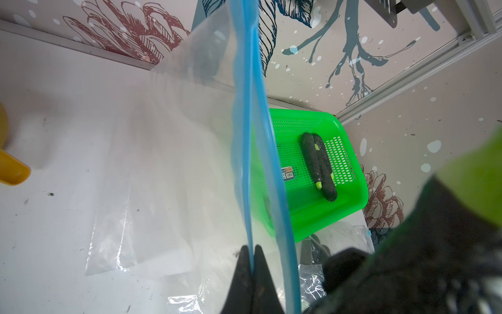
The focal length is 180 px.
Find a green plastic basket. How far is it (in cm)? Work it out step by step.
Position in the image: (314, 213)
Opposite edges: (311, 111), (332, 223)
Apparent span = sqrt((332 - 311)^2 + (223 - 111)^2) = 114 px
Real span: about 26.8 cm
Depth = focal length * real span / apparent span = 180 * 26.8 / 114 = 42.3 cm
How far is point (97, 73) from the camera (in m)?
0.345
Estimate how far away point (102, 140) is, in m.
0.310
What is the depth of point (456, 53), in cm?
48.7
